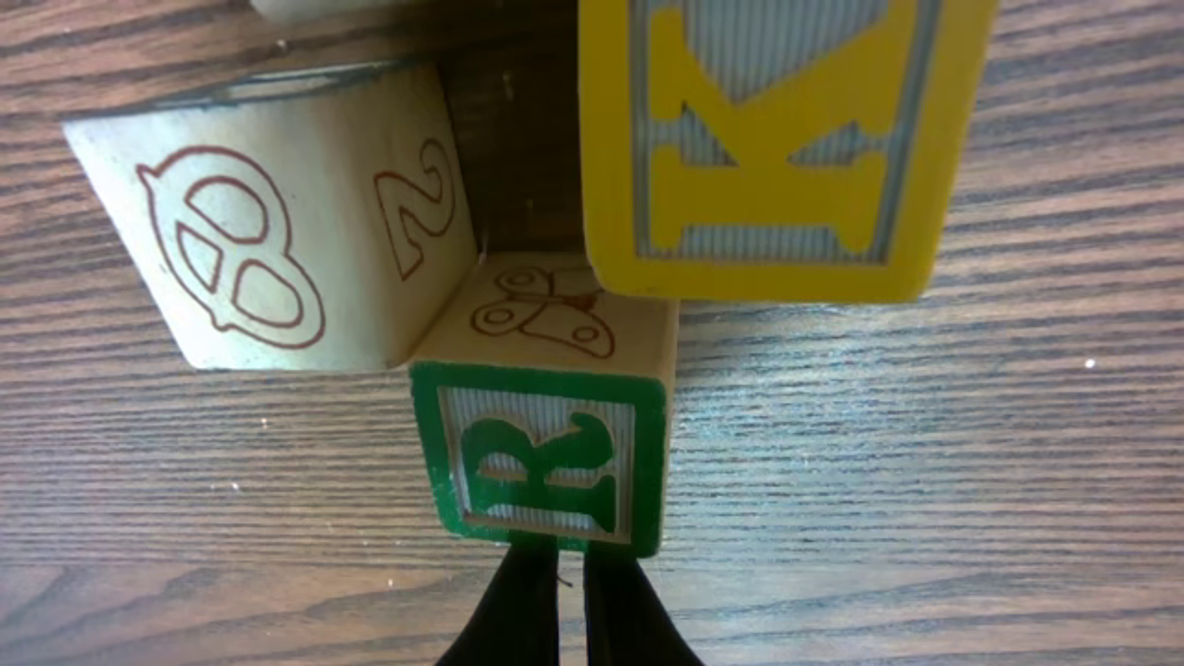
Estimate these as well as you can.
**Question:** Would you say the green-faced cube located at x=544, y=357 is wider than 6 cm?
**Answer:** No

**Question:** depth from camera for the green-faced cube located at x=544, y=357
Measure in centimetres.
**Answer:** 7 cm

